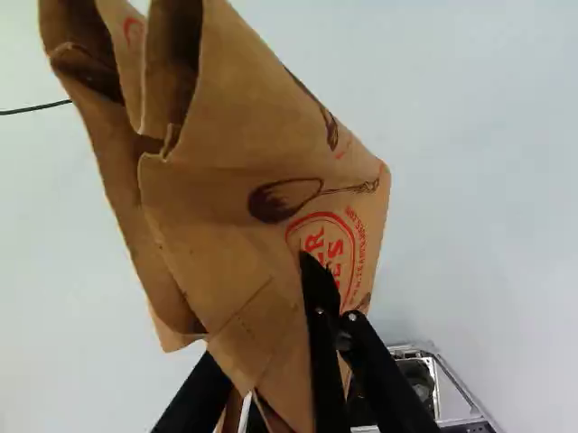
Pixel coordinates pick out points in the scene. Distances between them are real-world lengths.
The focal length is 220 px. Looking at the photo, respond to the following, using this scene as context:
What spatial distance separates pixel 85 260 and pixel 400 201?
46.66 inches

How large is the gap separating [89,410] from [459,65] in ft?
6.283

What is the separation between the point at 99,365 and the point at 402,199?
1.325 metres

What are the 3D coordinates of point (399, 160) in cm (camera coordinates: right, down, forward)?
(33.6, -21.2, 69.8)

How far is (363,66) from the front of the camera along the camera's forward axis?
0.685 m

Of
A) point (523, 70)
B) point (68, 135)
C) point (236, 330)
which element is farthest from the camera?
point (68, 135)

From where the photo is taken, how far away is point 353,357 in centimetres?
11.6

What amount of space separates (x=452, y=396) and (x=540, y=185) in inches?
29.61

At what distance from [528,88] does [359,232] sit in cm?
89.6

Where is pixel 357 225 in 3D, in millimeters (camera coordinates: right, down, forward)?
(67, 0, 237)

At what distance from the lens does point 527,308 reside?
694 millimetres

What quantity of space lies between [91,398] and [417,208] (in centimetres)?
148.8

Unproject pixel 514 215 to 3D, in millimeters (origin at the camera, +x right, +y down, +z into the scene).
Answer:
(703, -32, 677)

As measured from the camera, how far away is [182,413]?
7.8 cm

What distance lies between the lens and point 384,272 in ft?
2.382

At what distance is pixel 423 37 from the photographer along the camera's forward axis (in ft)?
2.182

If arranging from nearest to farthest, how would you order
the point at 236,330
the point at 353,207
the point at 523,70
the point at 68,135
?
the point at 236,330, the point at 353,207, the point at 523,70, the point at 68,135

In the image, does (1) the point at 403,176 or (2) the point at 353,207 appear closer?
(2) the point at 353,207

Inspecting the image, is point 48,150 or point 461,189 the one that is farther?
point 48,150

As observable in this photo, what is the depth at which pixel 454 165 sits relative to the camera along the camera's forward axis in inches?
26.94

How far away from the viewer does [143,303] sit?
813 mm

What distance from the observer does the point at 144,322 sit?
32.40 inches

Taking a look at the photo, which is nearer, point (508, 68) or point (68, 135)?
point (508, 68)
